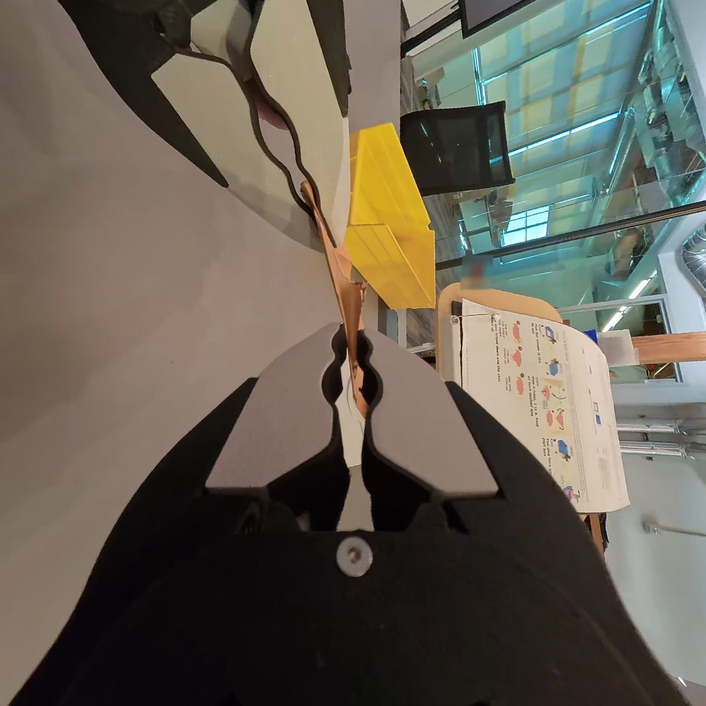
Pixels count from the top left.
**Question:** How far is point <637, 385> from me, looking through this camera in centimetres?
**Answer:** about 320.1 centimetres

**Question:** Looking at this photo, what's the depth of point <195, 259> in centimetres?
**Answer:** about 27.1 centimetres

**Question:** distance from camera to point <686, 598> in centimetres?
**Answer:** about 306.4 centimetres

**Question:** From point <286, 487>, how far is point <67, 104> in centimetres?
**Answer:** about 29.6 centimetres

